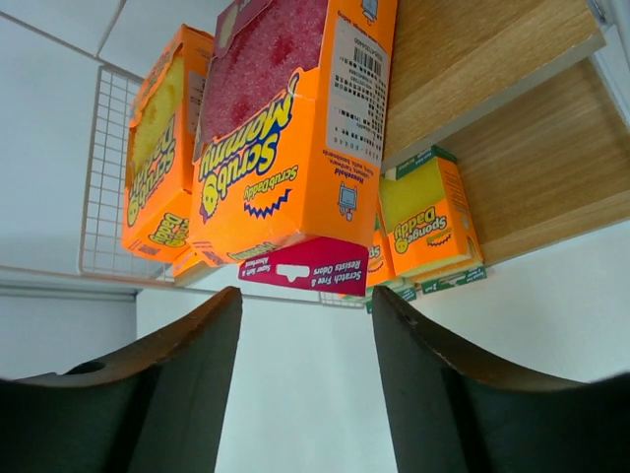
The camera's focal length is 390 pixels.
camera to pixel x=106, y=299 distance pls 1.025m
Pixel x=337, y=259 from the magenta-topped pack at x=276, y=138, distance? 0.058m
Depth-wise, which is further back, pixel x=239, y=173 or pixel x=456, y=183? pixel x=456, y=183
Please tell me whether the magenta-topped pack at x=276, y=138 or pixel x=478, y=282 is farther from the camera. pixel x=478, y=282
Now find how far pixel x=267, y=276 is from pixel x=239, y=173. 0.053m
